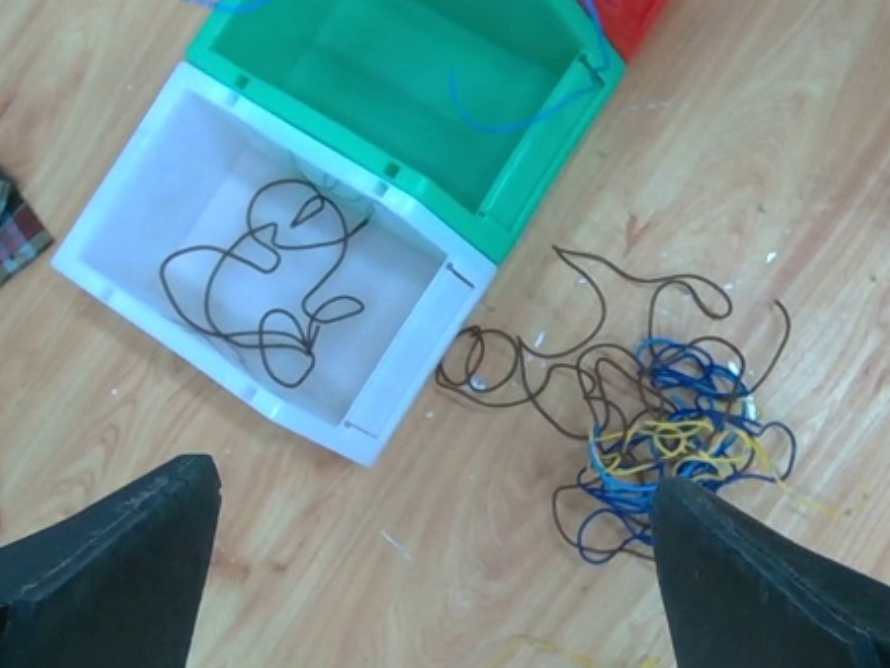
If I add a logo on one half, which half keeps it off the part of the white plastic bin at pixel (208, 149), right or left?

right

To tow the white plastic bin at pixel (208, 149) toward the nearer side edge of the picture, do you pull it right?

no

